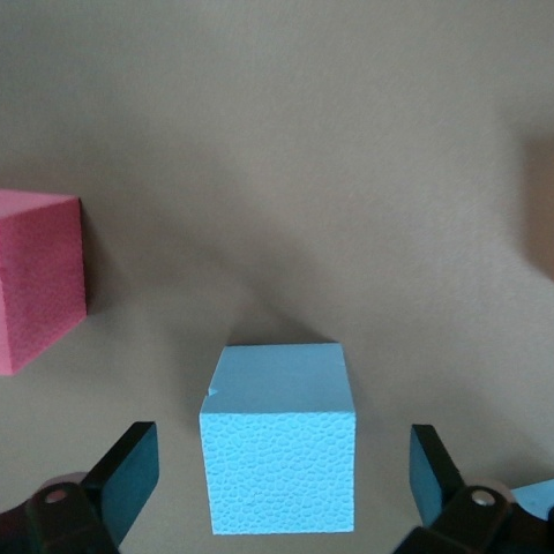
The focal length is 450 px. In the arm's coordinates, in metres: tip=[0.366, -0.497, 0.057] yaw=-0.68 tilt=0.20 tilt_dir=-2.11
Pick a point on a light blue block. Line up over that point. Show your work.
Light blue block: pixel (537, 499)
Going straight down, the gripper lands at: (283, 451)
Gap right in the image ≈ 0.134 m
Gap up in the image ≈ -0.080 m
Image right, in the arm's axes = (cos(yaw), sin(yaw)) = (cos(-0.68), sin(-0.68)) = (0.778, -0.629)
Image up, in the arm's axes = (-sin(yaw), cos(yaw)) = (0.629, 0.778)
Move = gap right × image right + gap up × image up = 0.134 × (0.778, -0.629) + (-0.080) × (0.629, 0.778) = (0.054, -0.147) m
Goal = tip + move = (0.366, -0.497) + (0.054, -0.147) = (0.420, -0.644) m
Distance to move = √(0.054² + (-0.147)²) = 0.157 m
Lined up before moving (within 0.02 m)? 0.157 ≥ 0.02, so no
